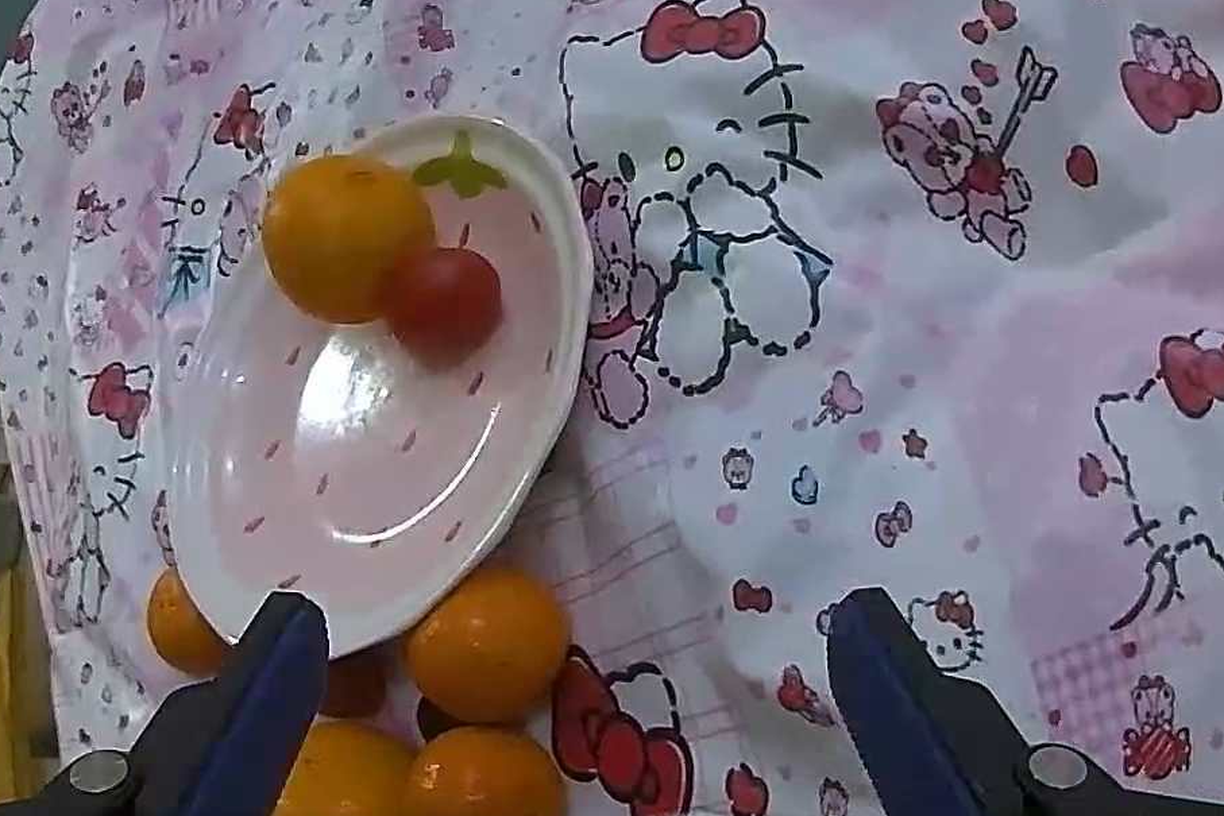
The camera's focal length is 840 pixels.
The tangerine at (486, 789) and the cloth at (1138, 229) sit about 20.9 centimeters from each other.
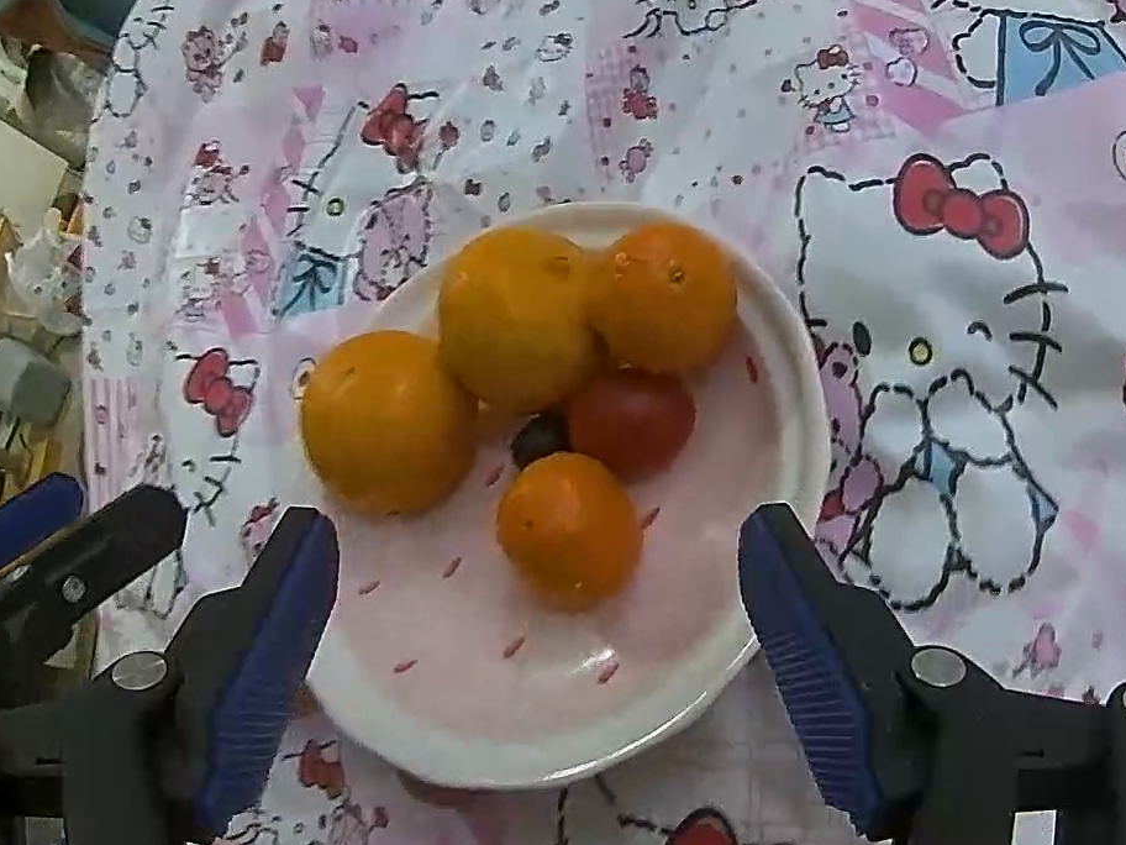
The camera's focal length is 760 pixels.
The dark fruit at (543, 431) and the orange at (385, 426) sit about 5.1 centimeters from each other.
